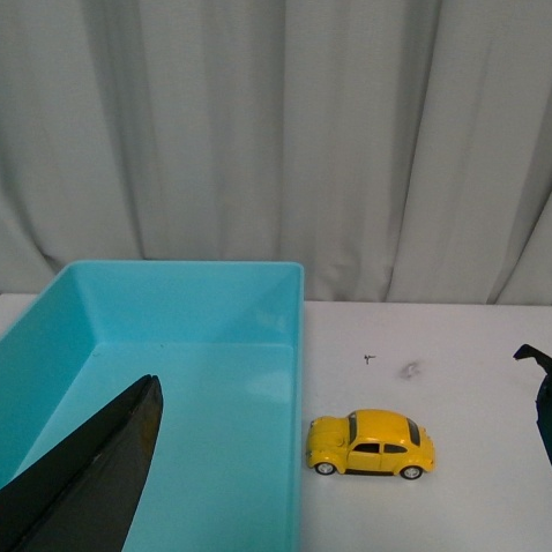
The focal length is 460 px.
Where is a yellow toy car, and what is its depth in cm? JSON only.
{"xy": [372, 441], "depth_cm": 36.2}
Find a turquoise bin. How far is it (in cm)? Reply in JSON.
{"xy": [221, 502], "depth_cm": 35.5}
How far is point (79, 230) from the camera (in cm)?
53.3
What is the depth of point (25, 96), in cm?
44.9
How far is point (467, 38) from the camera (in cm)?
40.1
